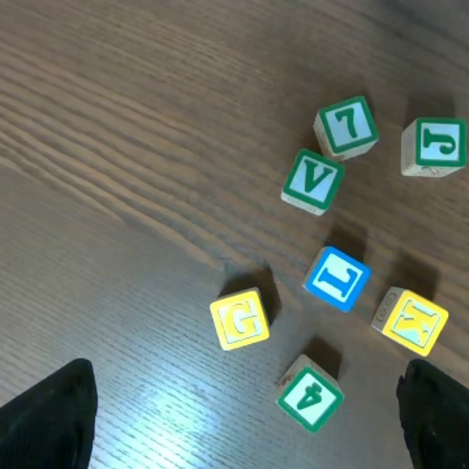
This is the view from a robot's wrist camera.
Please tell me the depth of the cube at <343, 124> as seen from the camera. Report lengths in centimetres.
25.8 centimetres
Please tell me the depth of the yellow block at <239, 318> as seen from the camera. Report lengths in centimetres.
25.5 centimetres
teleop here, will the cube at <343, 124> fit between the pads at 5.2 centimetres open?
yes
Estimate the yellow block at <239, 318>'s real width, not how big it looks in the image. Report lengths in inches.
1.2 inches
